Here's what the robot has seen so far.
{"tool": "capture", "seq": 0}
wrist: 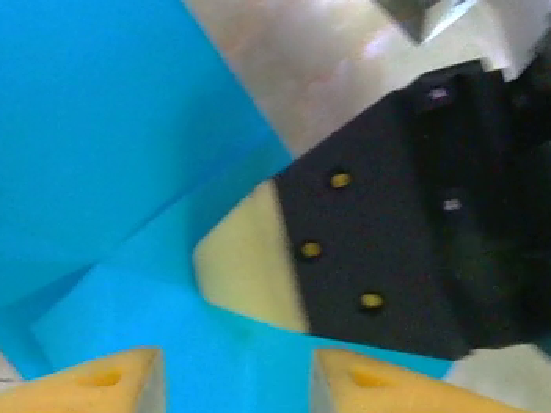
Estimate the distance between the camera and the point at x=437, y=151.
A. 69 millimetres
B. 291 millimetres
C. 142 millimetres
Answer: C
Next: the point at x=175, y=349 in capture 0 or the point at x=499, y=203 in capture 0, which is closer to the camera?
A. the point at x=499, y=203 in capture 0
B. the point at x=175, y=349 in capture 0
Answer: A
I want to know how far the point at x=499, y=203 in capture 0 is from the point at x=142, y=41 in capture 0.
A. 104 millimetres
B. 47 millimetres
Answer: A
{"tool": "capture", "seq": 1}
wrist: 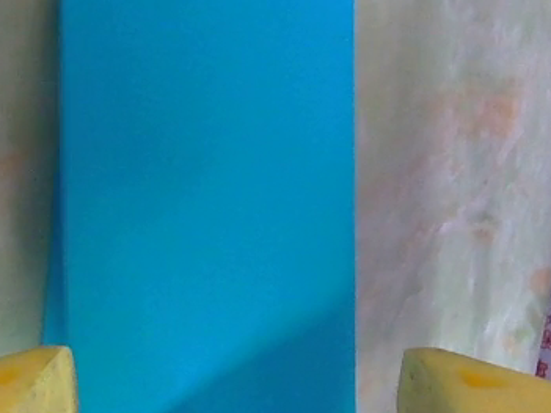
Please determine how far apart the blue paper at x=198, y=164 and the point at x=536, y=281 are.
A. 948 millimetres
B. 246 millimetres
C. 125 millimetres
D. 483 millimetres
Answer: D
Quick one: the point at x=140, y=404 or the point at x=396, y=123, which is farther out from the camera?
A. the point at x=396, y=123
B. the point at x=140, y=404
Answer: A
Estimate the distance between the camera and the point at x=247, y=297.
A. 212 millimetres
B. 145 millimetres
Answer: B
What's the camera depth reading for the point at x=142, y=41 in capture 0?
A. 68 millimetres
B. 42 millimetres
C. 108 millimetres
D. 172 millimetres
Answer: D
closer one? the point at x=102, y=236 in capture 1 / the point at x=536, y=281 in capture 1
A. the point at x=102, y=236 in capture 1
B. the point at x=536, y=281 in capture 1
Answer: A
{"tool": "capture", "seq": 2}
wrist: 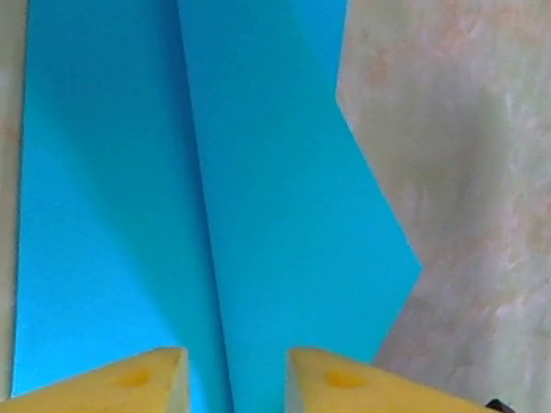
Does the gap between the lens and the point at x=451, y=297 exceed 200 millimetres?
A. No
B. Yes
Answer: B
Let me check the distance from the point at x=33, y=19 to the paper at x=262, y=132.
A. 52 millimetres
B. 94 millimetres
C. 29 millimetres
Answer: A
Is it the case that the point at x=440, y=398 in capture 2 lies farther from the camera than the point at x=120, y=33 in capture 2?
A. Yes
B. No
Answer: B
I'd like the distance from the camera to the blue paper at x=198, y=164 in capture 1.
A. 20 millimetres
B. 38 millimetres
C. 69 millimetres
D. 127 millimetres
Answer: D
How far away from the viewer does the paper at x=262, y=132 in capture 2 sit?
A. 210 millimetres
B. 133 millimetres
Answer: B
